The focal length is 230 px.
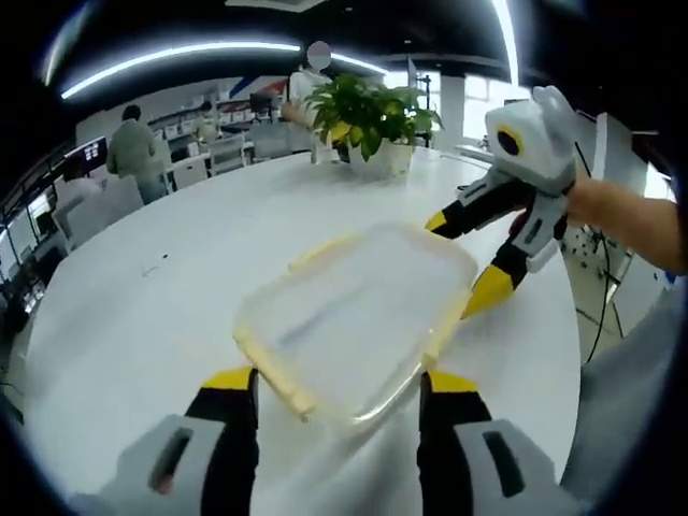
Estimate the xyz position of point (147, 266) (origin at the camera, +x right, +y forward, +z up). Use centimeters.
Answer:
(-33.6, 29.3, 0.2)

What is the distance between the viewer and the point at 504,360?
0.159 m

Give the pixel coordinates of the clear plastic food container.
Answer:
[355,312]

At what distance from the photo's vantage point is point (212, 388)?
76 mm

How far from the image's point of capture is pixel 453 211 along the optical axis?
194 mm

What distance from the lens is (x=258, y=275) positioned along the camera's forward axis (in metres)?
0.268

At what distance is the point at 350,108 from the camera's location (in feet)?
1.553

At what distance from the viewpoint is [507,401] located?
125 millimetres

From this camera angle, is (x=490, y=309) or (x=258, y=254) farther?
(x=258, y=254)

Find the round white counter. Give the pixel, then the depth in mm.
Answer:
[161,290], 244 mm

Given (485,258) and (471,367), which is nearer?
(471,367)

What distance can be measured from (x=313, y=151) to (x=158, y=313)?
76.2 cm

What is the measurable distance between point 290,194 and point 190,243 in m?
0.265

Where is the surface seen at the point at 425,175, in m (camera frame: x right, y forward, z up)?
(0.290, 0.684, 0.309)

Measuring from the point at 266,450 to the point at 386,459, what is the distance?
82mm

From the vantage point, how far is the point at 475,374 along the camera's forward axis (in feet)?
0.504

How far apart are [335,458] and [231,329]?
14.9cm

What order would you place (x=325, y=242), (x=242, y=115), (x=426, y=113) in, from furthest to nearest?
(x=242, y=115) → (x=426, y=113) → (x=325, y=242)

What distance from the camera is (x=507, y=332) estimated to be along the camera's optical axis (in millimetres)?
183

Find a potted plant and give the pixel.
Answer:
(371, 118)
